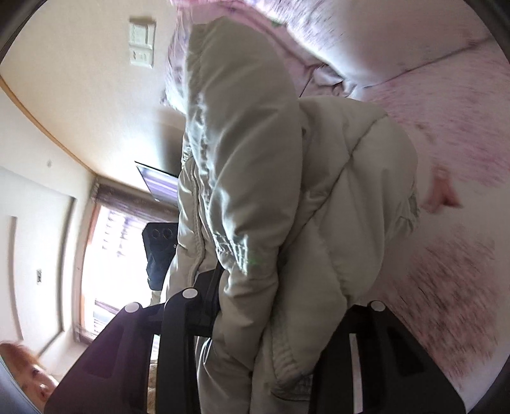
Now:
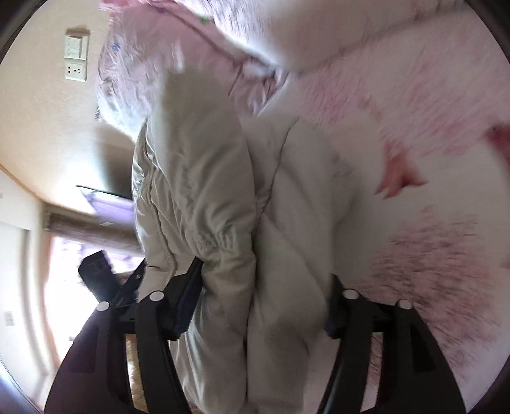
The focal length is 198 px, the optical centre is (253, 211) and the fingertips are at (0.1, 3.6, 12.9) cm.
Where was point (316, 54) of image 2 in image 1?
[382, 72]
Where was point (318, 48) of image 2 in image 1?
[386, 67]
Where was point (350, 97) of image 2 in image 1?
[409, 118]
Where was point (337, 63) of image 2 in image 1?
[400, 84]
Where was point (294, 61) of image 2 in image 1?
[361, 75]
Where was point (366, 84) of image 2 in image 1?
[424, 108]
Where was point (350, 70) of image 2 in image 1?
[411, 92]
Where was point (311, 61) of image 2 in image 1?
[377, 78]
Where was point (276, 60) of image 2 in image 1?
[345, 71]
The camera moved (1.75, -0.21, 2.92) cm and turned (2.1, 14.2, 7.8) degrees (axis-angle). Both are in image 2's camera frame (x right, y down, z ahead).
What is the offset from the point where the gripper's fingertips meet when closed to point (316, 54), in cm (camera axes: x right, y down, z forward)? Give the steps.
In image 1: (382, 72)
Lens distortion: too large to triangulate
Estimated depth: about 16.5 cm
Right of the camera: about 7.3 cm
Down from the camera: about -18.0 cm
From the fingertips = (right, down, depth) - fingertips = (7.3, -18.0, 16.5) - (0.1, 3.6, 12.9) = (7.2, -21.6, 3.6) cm
Would closing now pinch that exact spot? no
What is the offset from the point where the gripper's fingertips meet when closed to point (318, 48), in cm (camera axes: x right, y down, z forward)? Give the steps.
In image 1: (386, 67)
Lens distortion: too large to triangulate
Estimated depth: about 15.3 cm
Right of the camera: about 7.2 cm
Down from the camera: about -18.0 cm
From the fingertips = (right, down, depth) - fingertips = (7.2, -18.0, 15.3) - (0.1, 3.6, 12.9) = (7.1, -21.6, 2.4) cm
Would closing now pinch that exact spot? no
